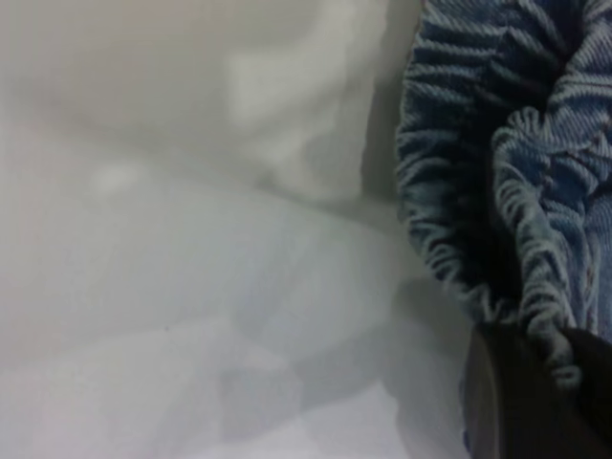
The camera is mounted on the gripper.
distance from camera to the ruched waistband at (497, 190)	12.8 cm.
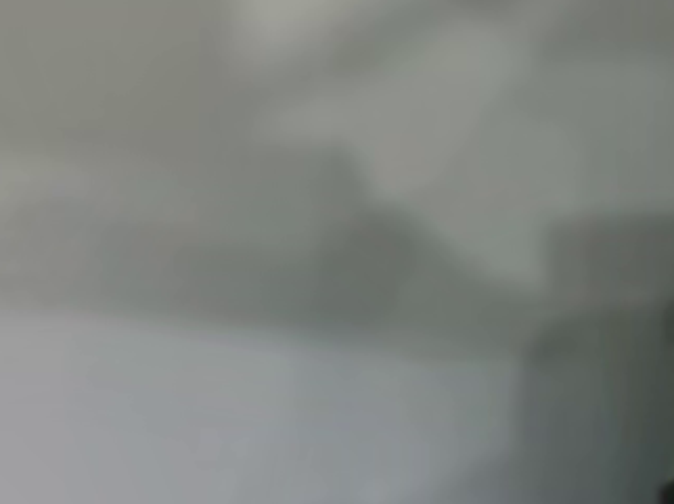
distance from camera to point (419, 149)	14.8 cm.
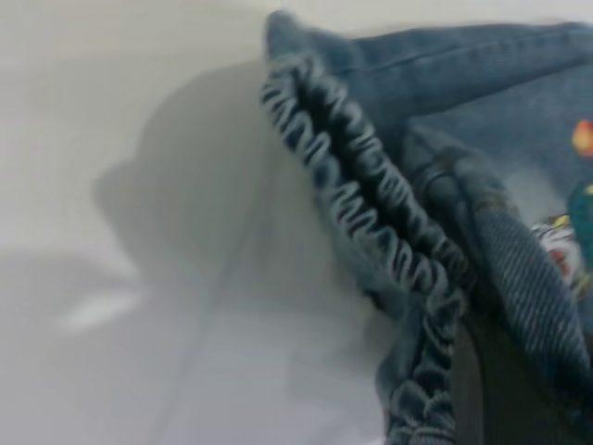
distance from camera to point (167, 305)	29.9 cm.
